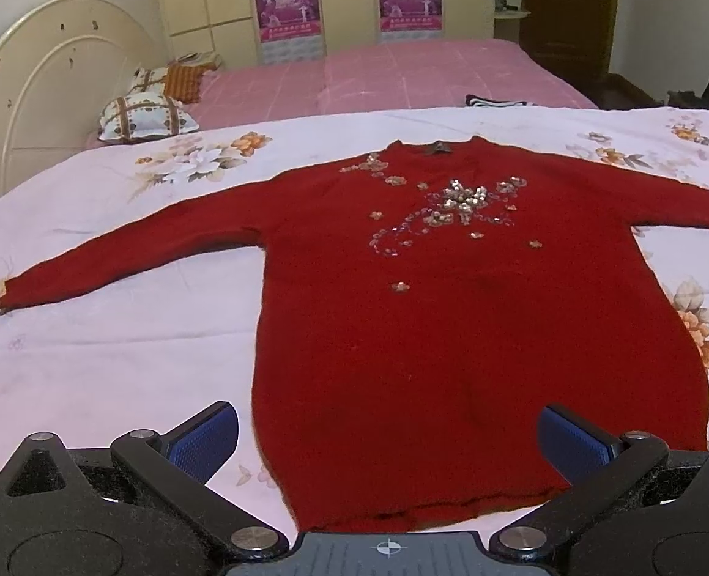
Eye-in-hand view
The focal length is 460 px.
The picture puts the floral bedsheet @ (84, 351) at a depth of 36.2 cm.
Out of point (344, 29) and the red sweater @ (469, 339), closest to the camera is the red sweater @ (469, 339).
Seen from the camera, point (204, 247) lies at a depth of 44.8 cm.
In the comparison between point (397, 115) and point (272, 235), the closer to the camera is point (272, 235).
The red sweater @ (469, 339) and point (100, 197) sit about 62.7 cm from each other.
